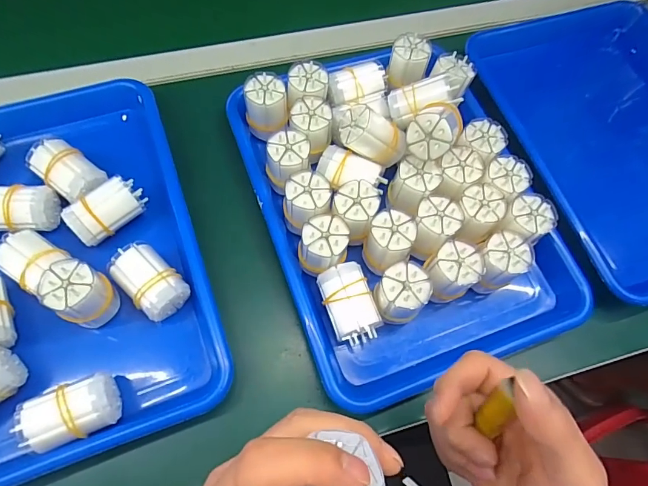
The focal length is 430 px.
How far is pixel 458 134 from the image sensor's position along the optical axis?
378 millimetres

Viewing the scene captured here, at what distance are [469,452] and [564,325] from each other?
0.173 metres

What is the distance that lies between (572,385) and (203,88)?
1091mm

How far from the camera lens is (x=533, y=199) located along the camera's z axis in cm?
36.4

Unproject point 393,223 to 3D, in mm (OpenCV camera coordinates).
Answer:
(56, -16, 349)

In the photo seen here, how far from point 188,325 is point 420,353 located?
0.662ft

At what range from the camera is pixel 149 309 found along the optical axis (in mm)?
338

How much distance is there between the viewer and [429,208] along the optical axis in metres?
0.356

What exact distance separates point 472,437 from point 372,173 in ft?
0.753

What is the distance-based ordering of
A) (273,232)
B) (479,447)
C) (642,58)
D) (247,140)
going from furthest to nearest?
1. (642,58)
2. (247,140)
3. (273,232)
4. (479,447)

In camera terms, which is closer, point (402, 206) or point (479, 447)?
point (479, 447)

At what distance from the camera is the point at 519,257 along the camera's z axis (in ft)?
1.125

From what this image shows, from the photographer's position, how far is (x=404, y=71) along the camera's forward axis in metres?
0.429

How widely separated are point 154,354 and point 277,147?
0.207m

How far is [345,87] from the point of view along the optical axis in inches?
16.98

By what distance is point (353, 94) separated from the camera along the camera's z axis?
0.434m

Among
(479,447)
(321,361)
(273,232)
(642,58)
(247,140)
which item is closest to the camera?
(479,447)

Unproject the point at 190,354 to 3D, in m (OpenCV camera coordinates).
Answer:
(-0.112, 0.094, 0.361)

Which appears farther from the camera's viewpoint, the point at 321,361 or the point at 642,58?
the point at 642,58

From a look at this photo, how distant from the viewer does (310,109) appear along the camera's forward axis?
0.387m

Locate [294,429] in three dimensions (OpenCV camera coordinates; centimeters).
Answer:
(-1.4, 8.9, 20.5)

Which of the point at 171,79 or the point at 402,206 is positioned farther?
the point at 171,79

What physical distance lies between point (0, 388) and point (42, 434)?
4.7 centimetres
